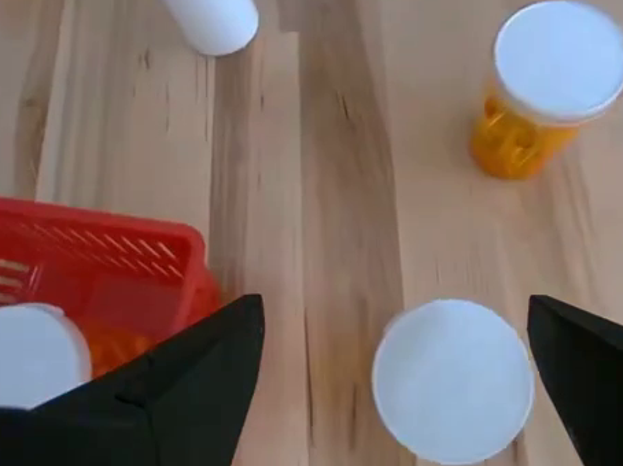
[request] Rebuilding this photo as paper cutout layers, should the whitish bottle at pixel x=209, y=15 be placed in front of the white-capped bottle at pixel x=452, y=381?
A) no
B) yes
[reply] A)
[request] Suppose the planner mirrors the frame horizontally. Which side, right or left, holds the white-capped bottle at pixel x=452, y=381?
A) right
B) left
[reply] B)
[request] Treating the image as a 2D array with row 0 at the bottom, is the white-capped bottle at pixel x=452, y=381 in a lower-numbered row than the whitish bottle at pixel x=209, y=15?
A) yes
B) no
[reply] A)
[request] To move the view from the white-capped bottle at pixel x=452, y=381 over to the whitish bottle at pixel x=209, y=15, should the camera pan left or right?
A) left
B) right
[reply] A)
[request] A horizontal scan of the image sees the orange bottle at pixel x=552, y=84 before the whitish bottle at pixel x=209, y=15. At which edge, right or left, does the scan finish?
A) left
B) right
[reply] A)
[request] In a depth image where larger numbers mean farther from the camera, which would have the larger value, the white-capped bottle at pixel x=452, y=381 or the whitish bottle at pixel x=209, y=15?
A) the whitish bottle
B) the white-capped bottle
[reply] A)
